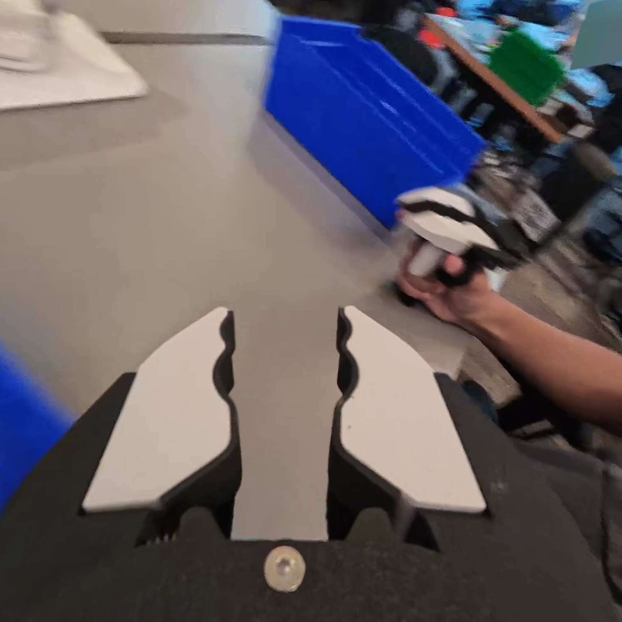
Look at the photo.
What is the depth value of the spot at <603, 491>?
26.4cm

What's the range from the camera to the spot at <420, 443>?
7.2cm

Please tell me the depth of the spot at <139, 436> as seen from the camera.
6.9cm

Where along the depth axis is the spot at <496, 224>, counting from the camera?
34.5cm

